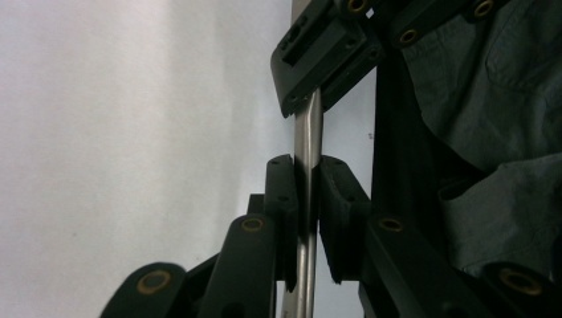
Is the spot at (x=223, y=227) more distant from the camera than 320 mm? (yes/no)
No

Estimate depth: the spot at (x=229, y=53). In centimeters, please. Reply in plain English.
The depth of the spot at (x=229, y=53) is 13.9 cm.

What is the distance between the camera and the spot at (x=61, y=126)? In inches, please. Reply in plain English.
The camera sees the spot at (x=61, y=126) at a depth of 5.0 in.

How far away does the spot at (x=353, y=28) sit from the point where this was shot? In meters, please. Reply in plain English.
From where the picture was taken, the spot at (x=353, y=28) is about 0.076 m away.

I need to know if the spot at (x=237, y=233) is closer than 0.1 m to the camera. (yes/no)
Yes

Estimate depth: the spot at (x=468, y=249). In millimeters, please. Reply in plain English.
In camera coordinates, the spot at (x=468, y=249) has a depth of 202 mm.

